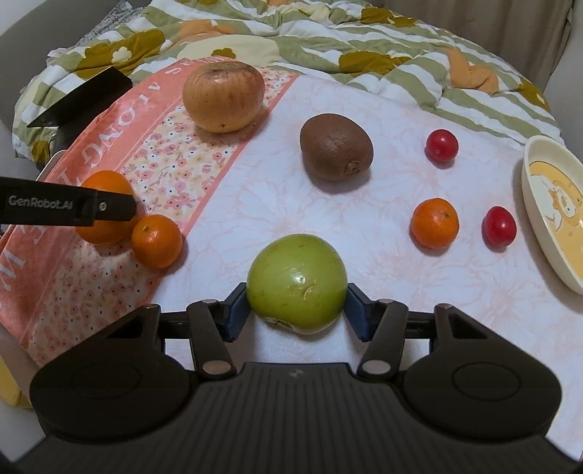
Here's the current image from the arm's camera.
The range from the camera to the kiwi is eighteen centimetres.
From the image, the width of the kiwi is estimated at five centimetres.
